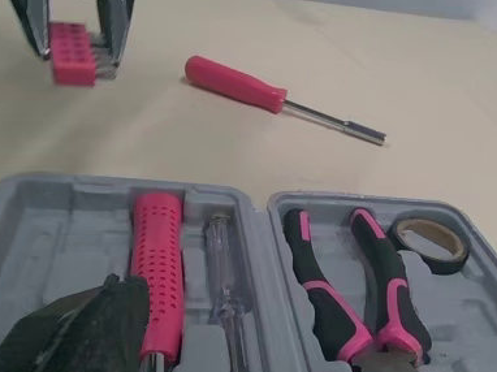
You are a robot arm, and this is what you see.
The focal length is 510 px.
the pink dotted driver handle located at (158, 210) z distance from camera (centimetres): 25.0
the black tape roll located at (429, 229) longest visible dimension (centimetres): 4.5
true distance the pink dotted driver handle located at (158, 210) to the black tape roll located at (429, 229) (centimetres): 15.5
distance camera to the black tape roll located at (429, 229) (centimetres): 30.2
